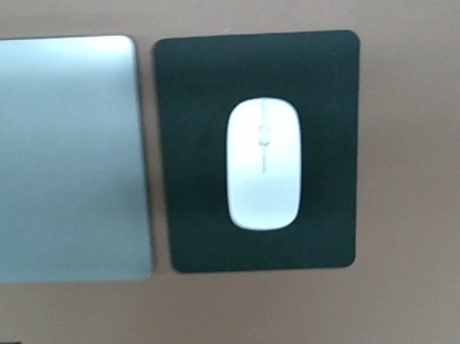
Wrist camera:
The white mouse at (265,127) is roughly 61 mm across.
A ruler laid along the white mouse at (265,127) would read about 114 mm.
